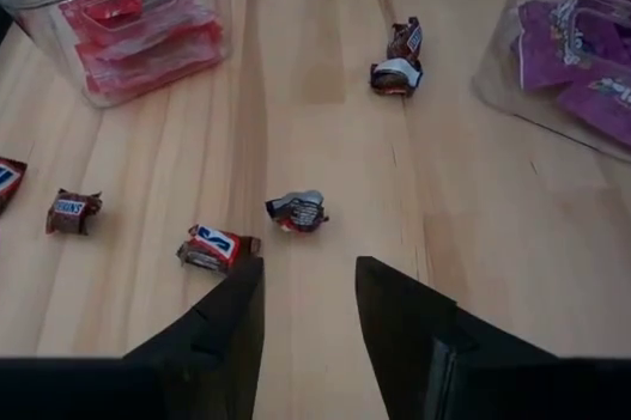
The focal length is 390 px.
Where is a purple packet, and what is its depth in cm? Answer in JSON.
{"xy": [608, 98], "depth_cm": 29.0}
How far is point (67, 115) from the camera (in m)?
0.336
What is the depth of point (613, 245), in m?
0.253
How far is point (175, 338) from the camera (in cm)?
6.4
